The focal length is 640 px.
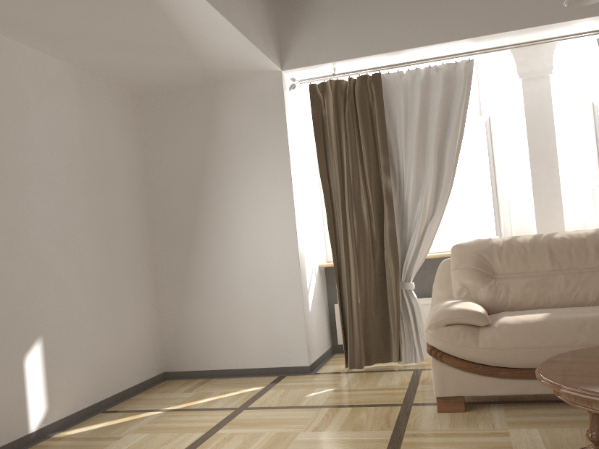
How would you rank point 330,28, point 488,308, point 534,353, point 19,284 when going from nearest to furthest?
1. point 534,353
2. point 19,284
3. point 488,308
4. point 330,28

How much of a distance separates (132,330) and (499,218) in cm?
283

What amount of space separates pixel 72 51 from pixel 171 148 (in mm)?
1281

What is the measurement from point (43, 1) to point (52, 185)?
114 cm

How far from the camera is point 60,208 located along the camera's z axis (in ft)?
13.0

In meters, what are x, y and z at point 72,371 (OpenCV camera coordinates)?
(-1.41, 0.91, 3.91)

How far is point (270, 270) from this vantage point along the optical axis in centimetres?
490

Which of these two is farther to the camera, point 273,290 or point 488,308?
point 273,290

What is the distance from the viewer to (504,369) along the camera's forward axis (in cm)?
335

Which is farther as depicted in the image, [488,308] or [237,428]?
[488,308]

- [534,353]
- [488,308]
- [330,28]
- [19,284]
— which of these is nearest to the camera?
[534,353]

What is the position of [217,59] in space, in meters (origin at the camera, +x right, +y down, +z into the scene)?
(-0.57, -1.14, 4.45)

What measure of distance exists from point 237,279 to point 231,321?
1.09ft

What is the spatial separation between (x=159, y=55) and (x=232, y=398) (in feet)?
7.60

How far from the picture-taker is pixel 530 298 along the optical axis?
12.4 feet

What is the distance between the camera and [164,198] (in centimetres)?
512

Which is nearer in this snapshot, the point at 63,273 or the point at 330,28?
the point at 63,273

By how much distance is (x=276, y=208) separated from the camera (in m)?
4.89

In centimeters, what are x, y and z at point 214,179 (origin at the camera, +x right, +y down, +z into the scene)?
(-67, -35, 502)

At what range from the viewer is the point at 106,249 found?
4.44 m

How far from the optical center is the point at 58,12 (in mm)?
3387

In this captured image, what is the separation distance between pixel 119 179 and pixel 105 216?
378 millimetres

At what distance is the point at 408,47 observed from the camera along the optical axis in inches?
184
